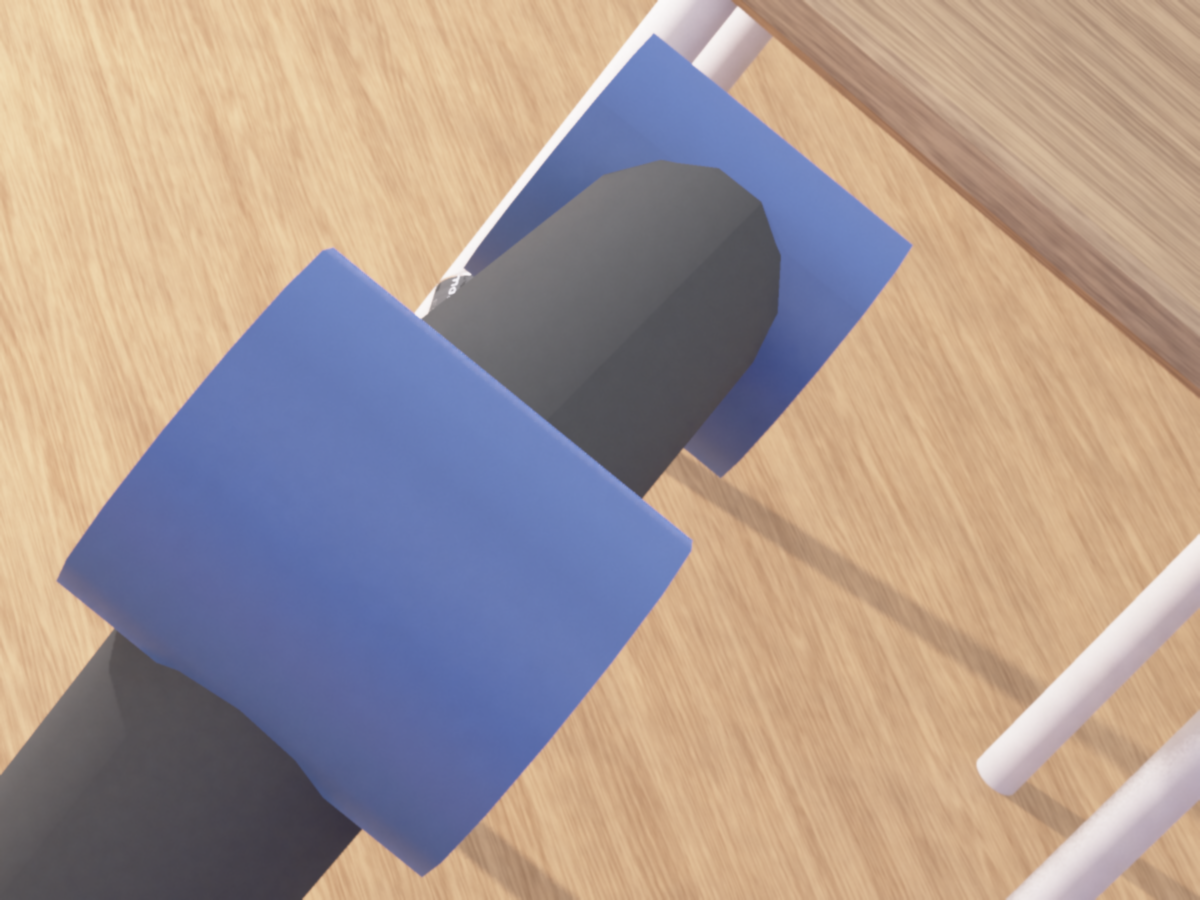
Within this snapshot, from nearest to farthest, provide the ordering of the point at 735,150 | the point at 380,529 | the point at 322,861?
the point at 380,529
the point at 322,861
the point at 735,150

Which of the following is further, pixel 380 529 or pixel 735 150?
pixel 735 150

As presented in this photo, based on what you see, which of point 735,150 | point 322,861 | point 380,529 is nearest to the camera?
point 380,529

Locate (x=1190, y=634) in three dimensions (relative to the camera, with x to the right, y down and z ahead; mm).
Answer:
(380, 119, 2346)

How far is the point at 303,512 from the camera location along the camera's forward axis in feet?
2.426

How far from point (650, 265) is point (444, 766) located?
9.43 inches

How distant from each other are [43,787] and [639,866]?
1.043 m

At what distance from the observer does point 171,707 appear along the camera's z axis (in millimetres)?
775

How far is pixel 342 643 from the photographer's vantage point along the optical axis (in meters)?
0.743

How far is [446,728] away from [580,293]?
0.183 m

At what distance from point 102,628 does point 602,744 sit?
0.979ft

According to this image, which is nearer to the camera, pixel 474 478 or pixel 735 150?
pixel 474 478

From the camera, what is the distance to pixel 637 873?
182.1cm

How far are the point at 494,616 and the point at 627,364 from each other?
156mm

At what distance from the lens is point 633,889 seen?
5.939ft

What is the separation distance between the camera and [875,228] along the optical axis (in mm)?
1089

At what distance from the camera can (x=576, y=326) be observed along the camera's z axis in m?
0.876

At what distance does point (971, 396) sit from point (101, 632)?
849mm

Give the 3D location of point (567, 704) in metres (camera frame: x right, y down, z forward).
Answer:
(-0.007, 0.052, 0.742)

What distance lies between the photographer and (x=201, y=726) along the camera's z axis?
77.2 centimetres

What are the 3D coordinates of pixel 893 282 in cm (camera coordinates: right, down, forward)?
(19.7, -11.3, 244.8)

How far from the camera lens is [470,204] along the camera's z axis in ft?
7.180
